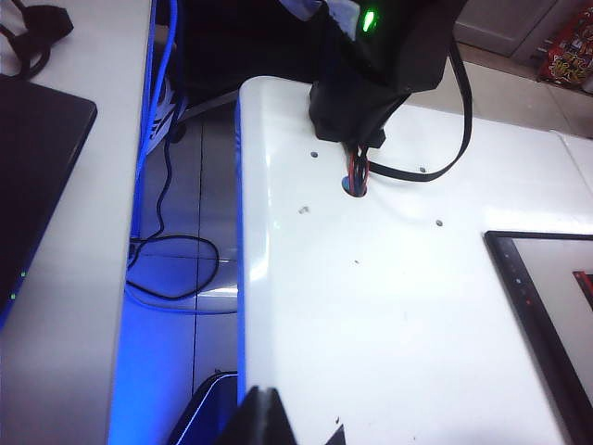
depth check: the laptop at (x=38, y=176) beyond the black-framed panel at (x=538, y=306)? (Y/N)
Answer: N
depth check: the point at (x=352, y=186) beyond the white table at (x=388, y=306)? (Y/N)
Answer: Y
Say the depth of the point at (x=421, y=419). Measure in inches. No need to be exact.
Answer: about 9 inches
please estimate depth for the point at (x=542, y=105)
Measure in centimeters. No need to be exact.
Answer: about 211 centimeters
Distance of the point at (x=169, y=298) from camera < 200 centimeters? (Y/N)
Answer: Y
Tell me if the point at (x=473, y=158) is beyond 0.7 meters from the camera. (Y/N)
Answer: N
